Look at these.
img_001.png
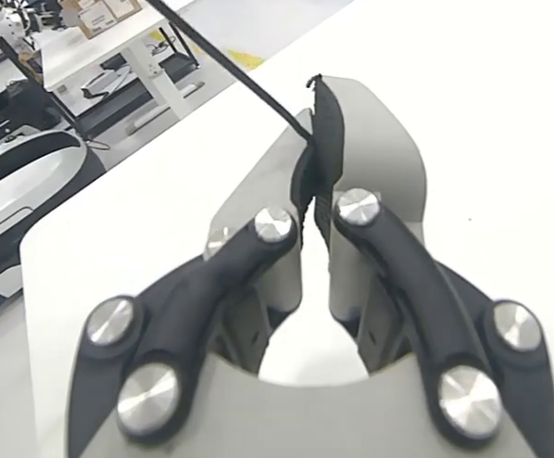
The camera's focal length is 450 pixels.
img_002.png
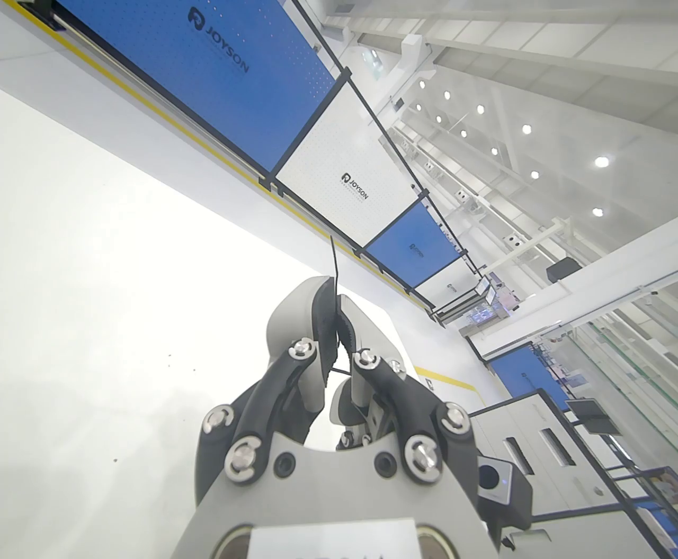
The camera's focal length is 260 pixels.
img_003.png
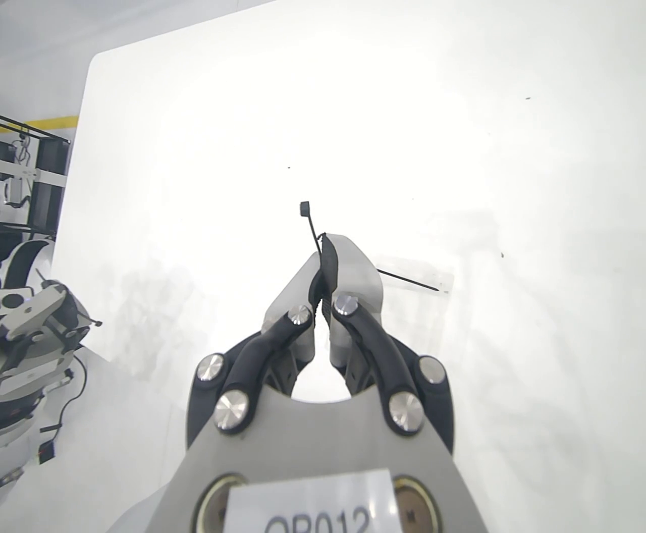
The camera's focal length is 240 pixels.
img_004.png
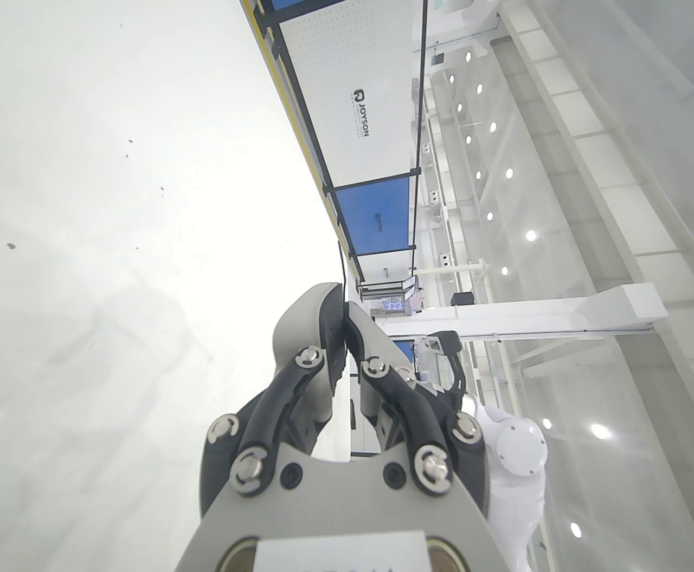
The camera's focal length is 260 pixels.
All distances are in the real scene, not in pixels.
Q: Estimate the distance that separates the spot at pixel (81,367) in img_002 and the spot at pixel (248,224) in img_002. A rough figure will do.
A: About 63 in, straight-line.
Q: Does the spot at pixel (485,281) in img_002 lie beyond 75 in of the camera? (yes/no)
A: yes
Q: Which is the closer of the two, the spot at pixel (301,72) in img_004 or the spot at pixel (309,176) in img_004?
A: It's the spot at pixel (309,176) in img_004.
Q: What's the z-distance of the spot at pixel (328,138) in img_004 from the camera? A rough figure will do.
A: I'd estimate 86 in.
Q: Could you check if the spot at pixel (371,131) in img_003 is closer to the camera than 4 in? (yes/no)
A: no
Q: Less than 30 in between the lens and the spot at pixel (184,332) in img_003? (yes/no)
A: yes
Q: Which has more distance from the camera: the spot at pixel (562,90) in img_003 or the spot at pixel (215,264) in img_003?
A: My answer is the spot at pixel (215,264) in img_003.
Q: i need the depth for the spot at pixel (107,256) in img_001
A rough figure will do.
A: Roughly 17 in.
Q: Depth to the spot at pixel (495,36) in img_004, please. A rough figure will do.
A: 200 in from the camera.
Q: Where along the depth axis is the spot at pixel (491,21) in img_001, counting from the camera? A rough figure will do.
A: I'd estimate 15 in.
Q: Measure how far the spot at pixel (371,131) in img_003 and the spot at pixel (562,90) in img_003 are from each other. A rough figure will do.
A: Roughly 6 in.
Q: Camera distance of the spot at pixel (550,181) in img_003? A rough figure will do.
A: 7 in from the camera.
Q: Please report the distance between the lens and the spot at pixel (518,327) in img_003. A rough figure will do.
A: Depth: 8 in.
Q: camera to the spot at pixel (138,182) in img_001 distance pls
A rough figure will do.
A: Depth: 19 in.
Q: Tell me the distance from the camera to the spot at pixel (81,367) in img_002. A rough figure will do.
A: That's 8 in.
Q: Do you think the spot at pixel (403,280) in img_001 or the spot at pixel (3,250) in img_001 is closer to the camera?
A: That's the spot at pixel (403,280) in img_001.
